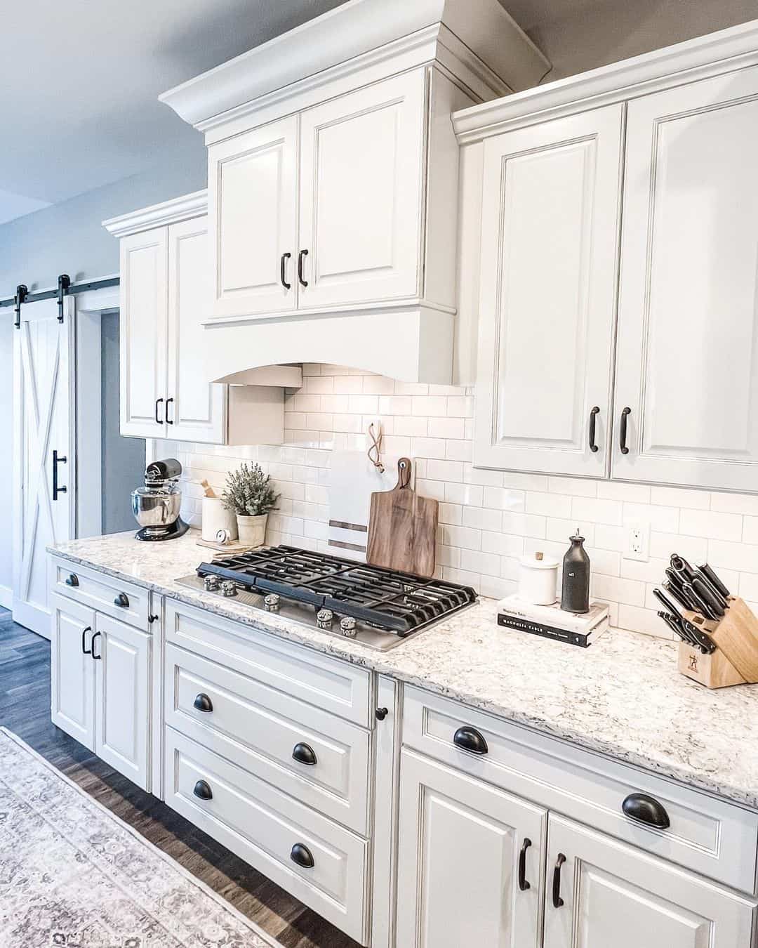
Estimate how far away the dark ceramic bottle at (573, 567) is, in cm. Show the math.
Edge pixels: (578, 530), (576, 614)
Actual size ~ 23.8 cm
Apparent size = sqrt((578 - 576)**2 + (614 - 530)**2) = 84 px
Focal length ~ 660 px
Distance = focal length * actual size / apparent size = 660 * 23.8 / 84 = 187.0 cm
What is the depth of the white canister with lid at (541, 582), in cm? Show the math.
Edge pixels: (537, 551), (537, 605)
Actual size ~ 15.9 cm
Apparent size = 605 - 551 = 54 px
Distance = focal length * actual size / apparent size = 660 * 15.9 / 54 = 194.3 cm
